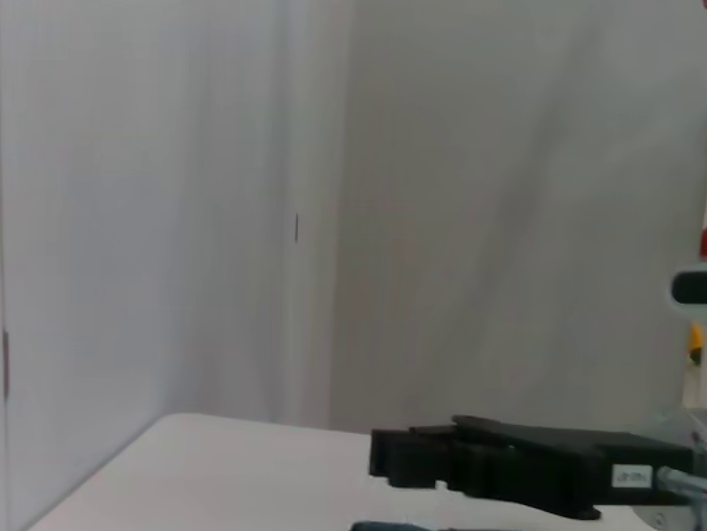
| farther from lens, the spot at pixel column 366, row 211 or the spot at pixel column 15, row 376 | the spot at pixel column 366, row 211 |
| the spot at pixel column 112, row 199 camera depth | 633 mm |
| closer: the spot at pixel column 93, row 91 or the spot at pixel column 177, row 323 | the spot at pixel column 93, row 91 |
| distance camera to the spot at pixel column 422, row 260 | 1605 mm |
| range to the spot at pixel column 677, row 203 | 1545 mm |
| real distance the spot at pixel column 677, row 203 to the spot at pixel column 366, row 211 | 566 mm |
